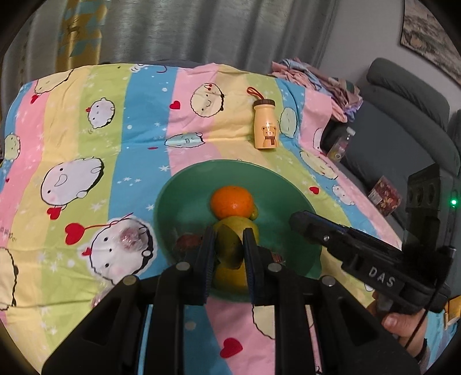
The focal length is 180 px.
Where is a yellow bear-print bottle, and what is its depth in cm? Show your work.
Pixel: (265, 127)
Edge pixels: (253, 122), (277, 120)
Apparent size = sqrt((277 - 253)^2 + (122 - 120)^2) = 24 px
Actual size: about 6.4 cm
Depth = focal length * actual size / apparent size = 180 * 6.4 / 24 = 48.0 cm
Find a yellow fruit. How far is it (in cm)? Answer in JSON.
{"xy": [230, 278], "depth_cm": 16.7}
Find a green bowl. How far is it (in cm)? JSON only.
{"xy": [179, 196], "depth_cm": 23.2}
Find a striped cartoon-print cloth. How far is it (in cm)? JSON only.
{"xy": [86, 121], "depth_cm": 29.7}
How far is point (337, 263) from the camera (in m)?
0.25
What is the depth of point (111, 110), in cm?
32.1
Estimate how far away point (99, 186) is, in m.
0.26
